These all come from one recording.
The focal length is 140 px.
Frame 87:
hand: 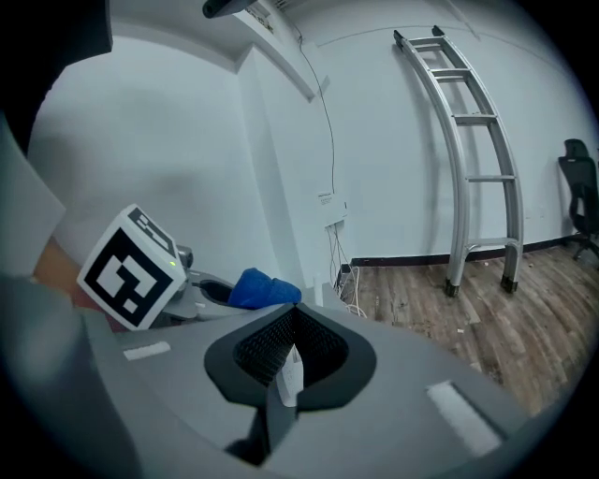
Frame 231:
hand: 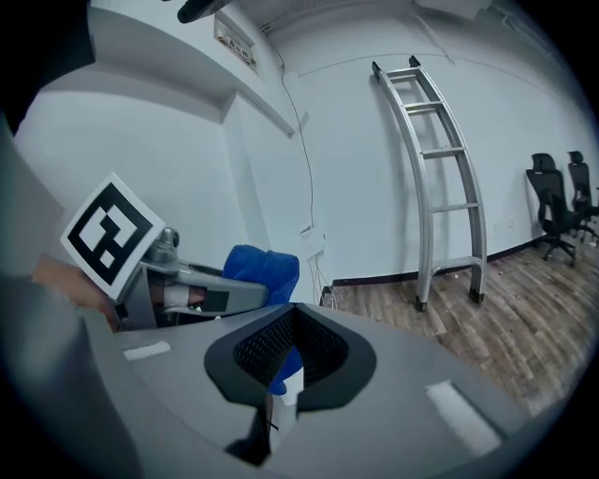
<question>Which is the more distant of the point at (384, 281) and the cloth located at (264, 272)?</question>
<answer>The point at (384, 281).</answer>
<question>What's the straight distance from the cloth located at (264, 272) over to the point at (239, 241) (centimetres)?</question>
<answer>48.4 centimetres.</answer>
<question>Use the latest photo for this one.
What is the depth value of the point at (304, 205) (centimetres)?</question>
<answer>107.5 centimetres.</answer>
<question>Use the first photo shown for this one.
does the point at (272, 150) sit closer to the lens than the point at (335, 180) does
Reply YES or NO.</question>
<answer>YES.</answer>
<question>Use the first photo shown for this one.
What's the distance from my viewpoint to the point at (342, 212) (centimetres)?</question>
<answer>94.8 centimetres.</answer>
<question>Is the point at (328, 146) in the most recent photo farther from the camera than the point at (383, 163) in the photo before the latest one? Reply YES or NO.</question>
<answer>YES.</answer>
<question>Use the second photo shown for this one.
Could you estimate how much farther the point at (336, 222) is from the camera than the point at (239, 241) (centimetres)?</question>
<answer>62.9 centimetres.</answer>
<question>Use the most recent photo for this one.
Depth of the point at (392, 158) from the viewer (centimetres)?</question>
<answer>93.6 centimetres.</answer>
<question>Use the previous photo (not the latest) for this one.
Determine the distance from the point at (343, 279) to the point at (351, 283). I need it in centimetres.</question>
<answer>9.3 centimetres.</answer>
